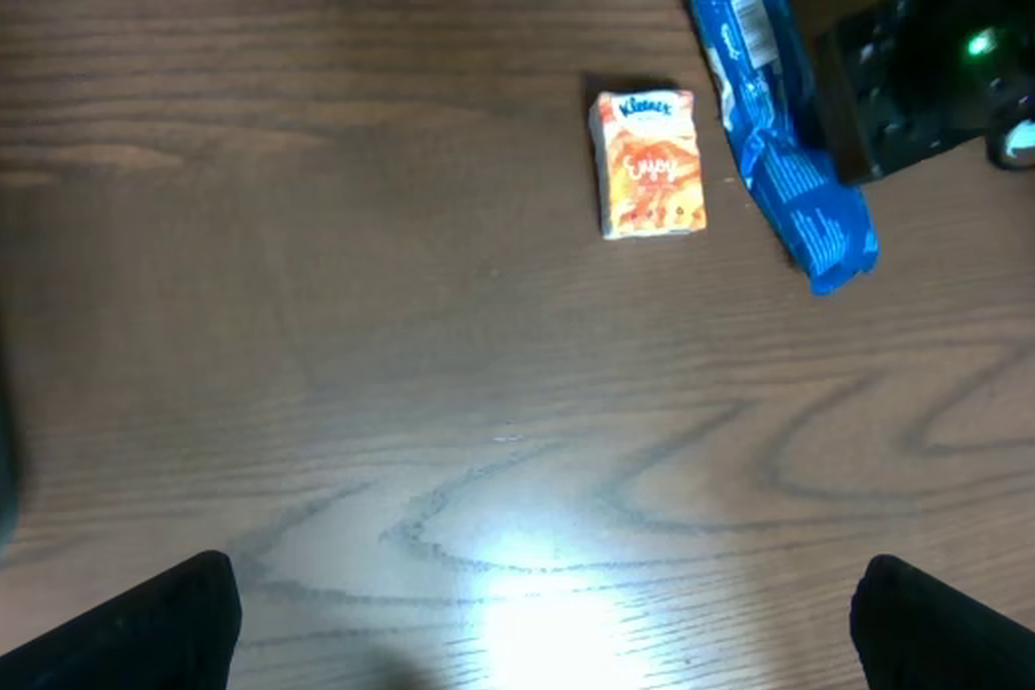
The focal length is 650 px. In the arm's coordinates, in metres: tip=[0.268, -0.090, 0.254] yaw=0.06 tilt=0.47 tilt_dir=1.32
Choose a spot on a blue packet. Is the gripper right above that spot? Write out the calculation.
Blue packet: at (814, 209)
Going straight down, the gripper lands at: (466, 416)
Offset right in the picture ≈ 0.186 m
Offset up in the picture ≈ 0.115 m
Picture right, in the arm's axes = (cos(yaw), sin(yaw)) = (cos(0.06), sin(0.06)) = (0.998, 0.060)
Picture up, in the arm's axes = (-sin(yaw), cos(yaw)) = (-0.060, 0.998)
Move = offset right · picture right + offset up · picture up = 0.186 · (0.998, 0.060) + 0.115 · (-0.060, 0.998) = (0.179, 0.126) m
New position = tip + move = (0.268, -0.090) + (0.179, 0.126) = (0.447, 0.036) m
Length of the move = √(0.179² + 0.126²) = 0.219 m
Lined up (within 0.02 m)? 0.219 ≥ 0.02, so no
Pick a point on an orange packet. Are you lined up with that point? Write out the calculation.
Orange packet: at (642, 121)
Going straight down, the gripper lands at: (466, 416)
Offset right in the picture ≈ 0.089 m
Offset up in the picture ≈ 0.156 m
Picture right, in the arm's axes = (cos(yaw), sin(yaw)) = (cos(0.06), sin(0.06)) = (0.998, 0.060)
Picture up, in the arm's axes = (-sin(yaw), cos(yaw)) = (-0.060, 0.998)
Move = offset right · picture right + offset up · picture up = 0.089 · (0.998, 0.060) + 0.156 · (-0.060, 0.998) = (0.079, 0.161) m
New position = tip + move = (0.268, -0.090) + (0.079, 0.161) = (0.347, 0.071) m
Length of the move = √(0.079² + 0.161²) = 0.179 m
Lined up (within 0.02 m)? 0.179 ≥ 0.02, so no
